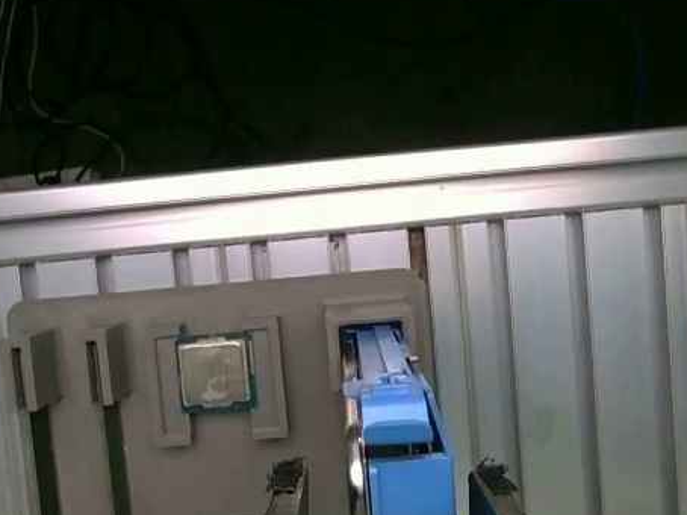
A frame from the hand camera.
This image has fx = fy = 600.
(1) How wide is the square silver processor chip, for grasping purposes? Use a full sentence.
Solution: The square silver processor chip measures 1.3 in across.
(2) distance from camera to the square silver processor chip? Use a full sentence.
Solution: Judging by eye, the square silver processor chip is 11.2 in from the camera.
